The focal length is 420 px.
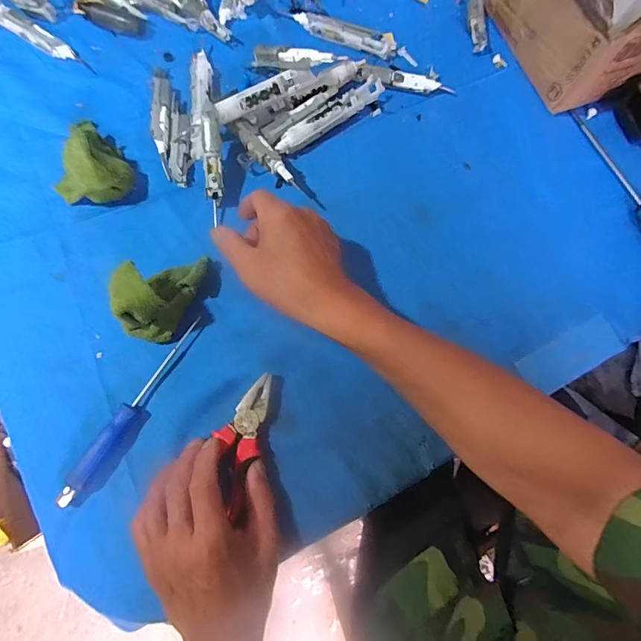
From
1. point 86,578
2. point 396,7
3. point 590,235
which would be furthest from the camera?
point 396,7

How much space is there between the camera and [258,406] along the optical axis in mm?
372

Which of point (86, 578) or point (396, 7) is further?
point (396, 7)

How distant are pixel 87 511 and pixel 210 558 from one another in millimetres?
134

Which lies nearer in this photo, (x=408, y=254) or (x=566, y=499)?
(x=566, y=499)

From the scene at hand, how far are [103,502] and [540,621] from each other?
428mm

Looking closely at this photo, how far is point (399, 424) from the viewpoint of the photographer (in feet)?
1.261

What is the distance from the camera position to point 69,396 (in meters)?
0.381

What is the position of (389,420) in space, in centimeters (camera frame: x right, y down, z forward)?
(6.3, 9.2, 38.5)

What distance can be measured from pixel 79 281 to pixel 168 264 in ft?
0.279

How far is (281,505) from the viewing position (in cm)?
36.3

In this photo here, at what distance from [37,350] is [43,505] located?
0.136 metres

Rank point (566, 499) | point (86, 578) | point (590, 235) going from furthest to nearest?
point (590, 235) > point (86, 578) > point (566, 499)

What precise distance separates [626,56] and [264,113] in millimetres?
381

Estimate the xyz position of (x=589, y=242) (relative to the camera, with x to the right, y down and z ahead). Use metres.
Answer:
(0.290, -0.084, 0.453)

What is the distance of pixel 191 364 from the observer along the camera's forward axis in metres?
0.396

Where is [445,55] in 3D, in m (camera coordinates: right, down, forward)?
(0.154, -0.327, 0.519)

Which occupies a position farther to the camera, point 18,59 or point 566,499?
point 18,59

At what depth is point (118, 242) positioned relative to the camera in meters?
0.429

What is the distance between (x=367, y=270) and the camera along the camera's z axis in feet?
1.407

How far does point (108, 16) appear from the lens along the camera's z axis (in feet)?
1.610

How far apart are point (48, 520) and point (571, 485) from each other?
39.5 cm

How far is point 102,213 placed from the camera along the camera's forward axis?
435 mm
